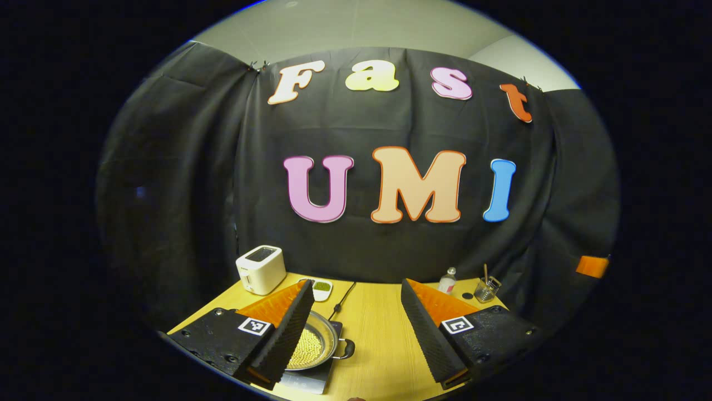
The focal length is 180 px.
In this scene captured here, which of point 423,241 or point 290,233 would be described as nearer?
point 423,241

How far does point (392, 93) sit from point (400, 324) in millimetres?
962

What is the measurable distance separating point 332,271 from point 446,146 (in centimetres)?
75.0

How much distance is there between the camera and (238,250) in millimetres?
780

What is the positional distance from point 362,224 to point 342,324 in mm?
412

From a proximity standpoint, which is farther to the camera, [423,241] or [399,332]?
[423,241]

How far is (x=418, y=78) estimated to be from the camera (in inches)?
20.98

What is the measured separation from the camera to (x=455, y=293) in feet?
1.937

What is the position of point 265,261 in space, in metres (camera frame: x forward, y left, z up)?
(0.568, 0.337, -0.244)

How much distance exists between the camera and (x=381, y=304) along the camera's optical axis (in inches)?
22.20

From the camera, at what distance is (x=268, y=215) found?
2.468 feet

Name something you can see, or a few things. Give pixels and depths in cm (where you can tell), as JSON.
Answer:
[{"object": "divided bean dish", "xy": [322, 287], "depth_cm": 64.6}, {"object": "stick", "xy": [485, 272], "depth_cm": 52.3}, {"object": "white toaster", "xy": [260, 269], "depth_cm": 52.9}, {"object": "steel pot", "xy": [321, 347]}, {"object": "small bottle", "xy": [446, 280], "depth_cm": 48.2}, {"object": "black induction cooktop", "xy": [305, 380]}]

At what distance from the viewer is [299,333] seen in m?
0.084

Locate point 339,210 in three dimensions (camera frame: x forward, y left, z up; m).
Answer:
(0.675, 0.065, -0.031)

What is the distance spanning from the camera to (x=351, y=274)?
2.374 ft

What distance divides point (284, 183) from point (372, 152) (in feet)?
1.292

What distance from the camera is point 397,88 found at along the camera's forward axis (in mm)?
559

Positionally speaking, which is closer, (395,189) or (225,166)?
(395,189)
